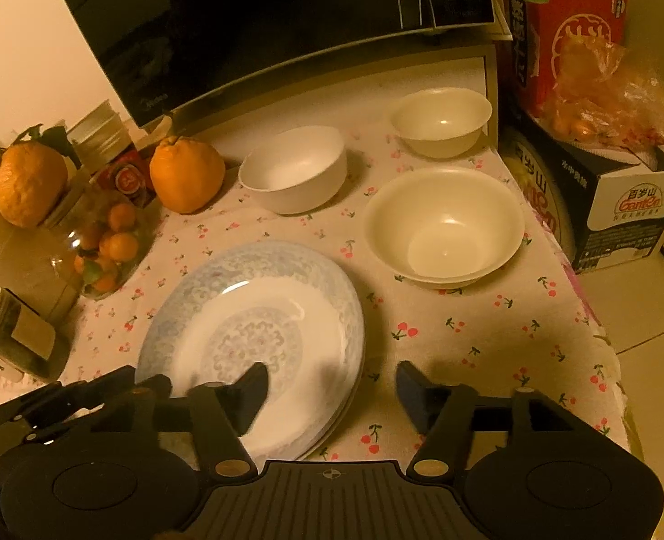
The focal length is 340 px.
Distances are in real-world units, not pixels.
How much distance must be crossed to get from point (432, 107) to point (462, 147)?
7.9 cm

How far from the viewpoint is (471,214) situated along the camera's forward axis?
24.7cm

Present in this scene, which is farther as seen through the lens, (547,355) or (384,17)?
(384,17)

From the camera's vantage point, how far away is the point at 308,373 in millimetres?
205

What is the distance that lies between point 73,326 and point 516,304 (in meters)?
0.474

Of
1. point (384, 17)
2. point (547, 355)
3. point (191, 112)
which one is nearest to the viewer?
point (547, 355)

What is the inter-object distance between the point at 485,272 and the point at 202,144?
334mm

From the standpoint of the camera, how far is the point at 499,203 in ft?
0.730

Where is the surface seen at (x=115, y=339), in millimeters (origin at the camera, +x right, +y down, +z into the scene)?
(-225, 69, 293)

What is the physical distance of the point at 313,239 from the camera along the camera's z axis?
298 millimetres

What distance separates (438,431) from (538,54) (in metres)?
0.580

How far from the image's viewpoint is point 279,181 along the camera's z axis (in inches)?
14.15

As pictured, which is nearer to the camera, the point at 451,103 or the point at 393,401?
the point at 393,401

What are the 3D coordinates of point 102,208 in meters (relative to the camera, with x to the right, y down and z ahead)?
(-0.267, -0.075, 0.326)

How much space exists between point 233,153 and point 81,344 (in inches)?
12.36

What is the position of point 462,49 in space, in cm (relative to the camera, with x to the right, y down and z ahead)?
(16.1, -27.7, 33.5)

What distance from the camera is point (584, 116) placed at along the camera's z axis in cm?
36.0

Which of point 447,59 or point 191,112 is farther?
point 191,112

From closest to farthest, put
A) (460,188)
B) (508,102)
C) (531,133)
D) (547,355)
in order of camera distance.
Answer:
(547,355) < (460,188) < (531,133) < (508,102)

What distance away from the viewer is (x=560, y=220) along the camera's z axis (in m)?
0.489

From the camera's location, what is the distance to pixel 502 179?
28.1cm

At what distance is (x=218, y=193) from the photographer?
39.9 cm

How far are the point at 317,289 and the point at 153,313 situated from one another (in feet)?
0.591
